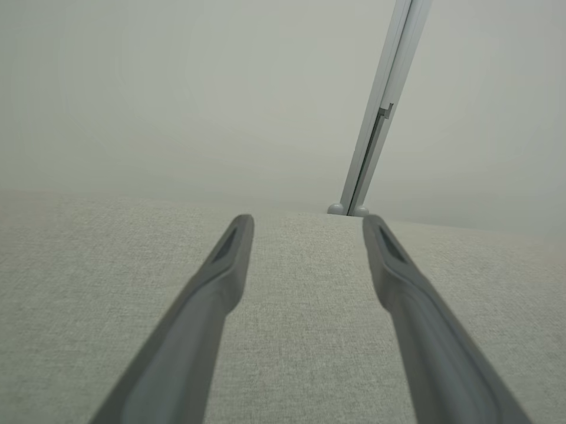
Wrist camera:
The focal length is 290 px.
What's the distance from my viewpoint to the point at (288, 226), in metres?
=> 0.371 metres
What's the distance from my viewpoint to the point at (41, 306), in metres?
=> 0.226 metres
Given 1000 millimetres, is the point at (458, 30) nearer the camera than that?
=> yes
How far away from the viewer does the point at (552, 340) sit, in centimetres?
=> 24.2 centimetres
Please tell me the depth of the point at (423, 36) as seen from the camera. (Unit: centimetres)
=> 53.9 centimetres
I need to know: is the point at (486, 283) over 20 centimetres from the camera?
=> yes
